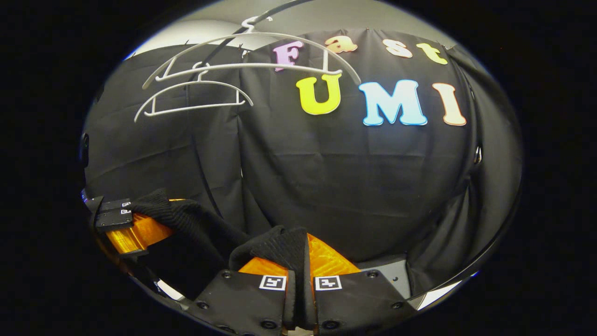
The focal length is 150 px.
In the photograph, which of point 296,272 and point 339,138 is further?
point 339,138

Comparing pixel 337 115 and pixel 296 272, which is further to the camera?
pixel 337 115

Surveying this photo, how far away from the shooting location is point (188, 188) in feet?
2.081

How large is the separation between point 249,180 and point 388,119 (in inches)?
37.92

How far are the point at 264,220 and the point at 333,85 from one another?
42.81 inches

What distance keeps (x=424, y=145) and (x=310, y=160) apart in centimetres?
62.3

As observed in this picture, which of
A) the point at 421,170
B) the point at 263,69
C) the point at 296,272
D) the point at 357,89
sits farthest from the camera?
the point at 263,69

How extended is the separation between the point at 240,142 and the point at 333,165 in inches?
26.49

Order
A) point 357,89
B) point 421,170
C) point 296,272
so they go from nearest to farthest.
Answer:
point 296,272, point 421,170, point 357,89

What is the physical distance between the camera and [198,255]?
0.138 m

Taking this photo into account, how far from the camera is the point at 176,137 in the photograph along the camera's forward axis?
583 millimetres

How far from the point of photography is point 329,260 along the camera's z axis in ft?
0.291

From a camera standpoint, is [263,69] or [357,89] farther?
[263,69]

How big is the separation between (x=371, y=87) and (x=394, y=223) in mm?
849

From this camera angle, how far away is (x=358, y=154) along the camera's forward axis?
0.704 metres

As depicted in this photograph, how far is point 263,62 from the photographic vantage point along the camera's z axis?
2.838 ft

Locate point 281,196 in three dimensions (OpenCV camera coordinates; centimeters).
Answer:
(-11.2, 17.4, 90.3)

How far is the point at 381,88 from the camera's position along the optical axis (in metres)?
0.591

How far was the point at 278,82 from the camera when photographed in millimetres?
856

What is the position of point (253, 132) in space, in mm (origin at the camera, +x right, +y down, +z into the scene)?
(-315, -296, 931)

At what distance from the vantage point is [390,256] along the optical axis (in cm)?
76.2

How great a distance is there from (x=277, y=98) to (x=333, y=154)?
56.3 cm

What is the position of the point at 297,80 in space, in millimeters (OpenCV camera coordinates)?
(-15, -664, 802)
